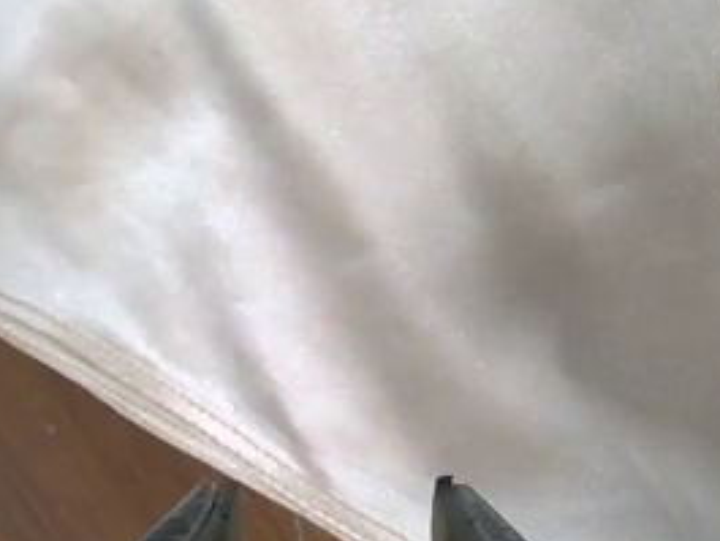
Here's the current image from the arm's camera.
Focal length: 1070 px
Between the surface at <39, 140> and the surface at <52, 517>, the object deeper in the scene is the surface at <52, 517>.
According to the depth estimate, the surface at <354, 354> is 19.5 centimetres from the camera.
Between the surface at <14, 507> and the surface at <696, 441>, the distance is 22.7 centimetres.
